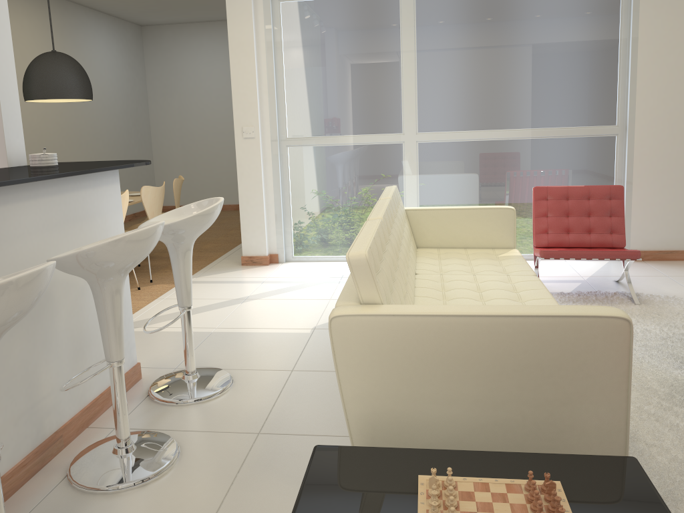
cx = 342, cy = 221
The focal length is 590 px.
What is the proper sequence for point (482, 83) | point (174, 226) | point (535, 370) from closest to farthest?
point (535, 370), point (174, 226), point (482, 83)

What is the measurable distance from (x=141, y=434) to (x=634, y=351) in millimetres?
2724

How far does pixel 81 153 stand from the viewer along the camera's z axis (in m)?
8.22

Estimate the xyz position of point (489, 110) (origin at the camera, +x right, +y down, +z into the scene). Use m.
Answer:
(1.41, -1.06, 5.63)

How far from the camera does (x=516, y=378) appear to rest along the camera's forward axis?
1930 millimetres

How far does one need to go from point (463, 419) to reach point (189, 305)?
5.49 ft

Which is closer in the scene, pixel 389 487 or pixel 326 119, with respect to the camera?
pixel 389 487

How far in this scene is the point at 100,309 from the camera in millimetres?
2336

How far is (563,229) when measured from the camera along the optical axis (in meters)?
4.78

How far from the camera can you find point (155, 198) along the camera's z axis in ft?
18.3

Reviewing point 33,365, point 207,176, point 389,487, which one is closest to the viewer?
point 389,487

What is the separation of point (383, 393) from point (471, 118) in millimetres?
4139

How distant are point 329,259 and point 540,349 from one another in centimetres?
424

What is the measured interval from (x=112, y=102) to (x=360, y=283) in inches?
320

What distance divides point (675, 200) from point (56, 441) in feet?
17.5

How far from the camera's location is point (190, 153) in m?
10.3

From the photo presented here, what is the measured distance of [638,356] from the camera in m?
3.36

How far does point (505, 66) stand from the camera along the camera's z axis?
5550 millimetres

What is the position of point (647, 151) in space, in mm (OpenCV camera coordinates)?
(2813, -641, 5443)

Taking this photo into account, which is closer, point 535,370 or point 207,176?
point 535,370

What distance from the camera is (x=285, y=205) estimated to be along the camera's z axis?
19.8 ft

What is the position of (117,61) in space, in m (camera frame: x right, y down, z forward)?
(-3.51, -2.51, 9.24)

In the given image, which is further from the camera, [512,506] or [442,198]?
[442,198]
